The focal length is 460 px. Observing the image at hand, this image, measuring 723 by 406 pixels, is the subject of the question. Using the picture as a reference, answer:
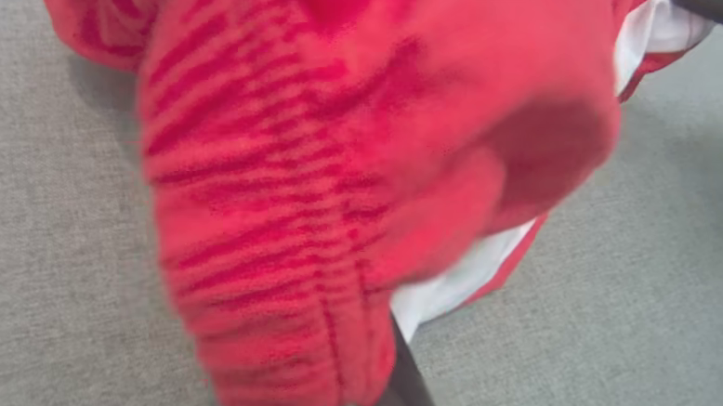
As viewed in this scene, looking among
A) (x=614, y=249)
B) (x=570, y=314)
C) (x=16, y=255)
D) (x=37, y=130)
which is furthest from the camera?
(x=614, y=249)

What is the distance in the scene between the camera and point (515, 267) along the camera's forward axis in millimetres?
171

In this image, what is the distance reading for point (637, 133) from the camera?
0.830ft

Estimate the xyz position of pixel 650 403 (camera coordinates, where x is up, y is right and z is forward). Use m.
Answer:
(-0.073, 0.106, 0.164)

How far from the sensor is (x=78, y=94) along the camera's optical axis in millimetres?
151

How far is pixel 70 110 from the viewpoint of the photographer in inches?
5.77

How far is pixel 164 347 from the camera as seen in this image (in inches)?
4.66

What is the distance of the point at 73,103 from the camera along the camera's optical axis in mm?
148

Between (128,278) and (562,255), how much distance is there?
0.514ft

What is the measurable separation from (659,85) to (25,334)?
1.141 feet

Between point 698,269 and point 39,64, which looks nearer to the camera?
point 39,64

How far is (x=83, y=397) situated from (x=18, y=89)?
3.97 inches

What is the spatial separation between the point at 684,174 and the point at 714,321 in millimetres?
87

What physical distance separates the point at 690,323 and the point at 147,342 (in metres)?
0.211

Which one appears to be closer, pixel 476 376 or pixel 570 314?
pixel 476 376

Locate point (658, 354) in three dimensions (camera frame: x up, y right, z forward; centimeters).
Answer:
(-6.0, 11.7, 17.7)

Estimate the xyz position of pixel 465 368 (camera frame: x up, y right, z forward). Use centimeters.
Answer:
(-5.3, 3.3, 14.5)

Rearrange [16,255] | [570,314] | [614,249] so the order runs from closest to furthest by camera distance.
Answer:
[16,255], [570,314], [614,249]

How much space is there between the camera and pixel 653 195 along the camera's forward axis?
0.229 meters

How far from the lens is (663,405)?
0.166m

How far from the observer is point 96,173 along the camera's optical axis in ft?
0.450

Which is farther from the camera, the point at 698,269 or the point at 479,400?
the point at 698,269
